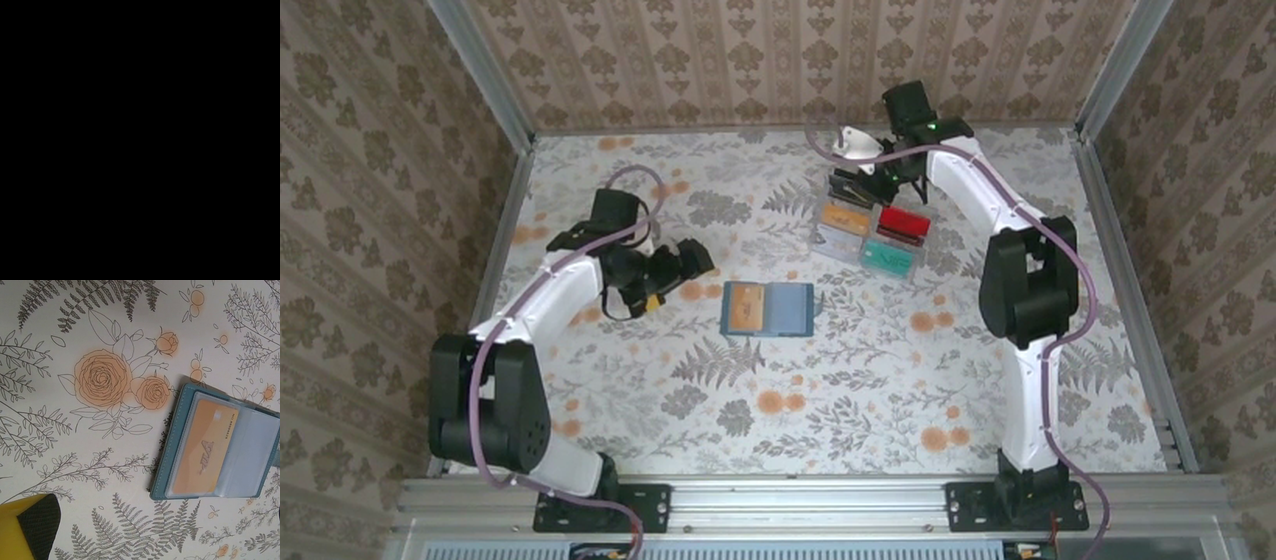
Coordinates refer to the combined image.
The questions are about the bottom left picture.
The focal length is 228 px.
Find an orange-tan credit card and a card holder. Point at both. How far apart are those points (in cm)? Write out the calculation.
Orange-tan credit card: at (204, 449), depth ≈ 20.7 cm
Card holder: at (174, 438), depth ≈ 18.9 cm
Difference in the image plane ≈ 3.1 cm
Depth difference = 20.7 - 18.9 = 1.8 cm
Straight-line distance = sqrt(difference in the image plane^2 + depth difference^2) = sqrt(3.1^2 + 1.8^2) = 3.6 cm
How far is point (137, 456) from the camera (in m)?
0.186
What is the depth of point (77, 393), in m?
0.152
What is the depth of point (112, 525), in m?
0.190
